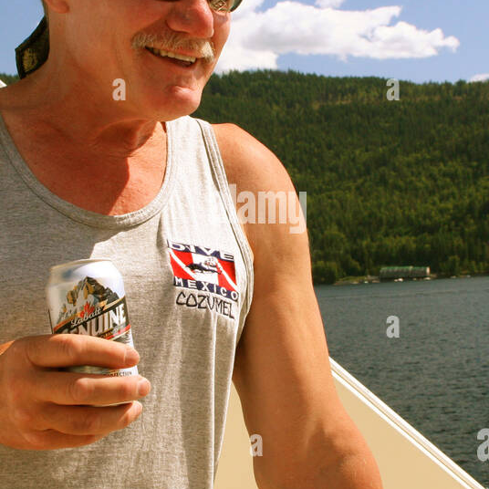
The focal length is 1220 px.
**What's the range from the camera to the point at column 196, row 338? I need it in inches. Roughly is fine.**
44 inches

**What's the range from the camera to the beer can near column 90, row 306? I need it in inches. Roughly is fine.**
40 inches

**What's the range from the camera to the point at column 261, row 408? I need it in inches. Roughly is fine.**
50 inches

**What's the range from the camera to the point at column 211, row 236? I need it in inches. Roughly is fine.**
46 inches

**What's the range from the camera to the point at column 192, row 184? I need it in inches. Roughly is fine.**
48 inches

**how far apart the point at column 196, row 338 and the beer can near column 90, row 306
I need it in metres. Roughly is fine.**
0.15 metres

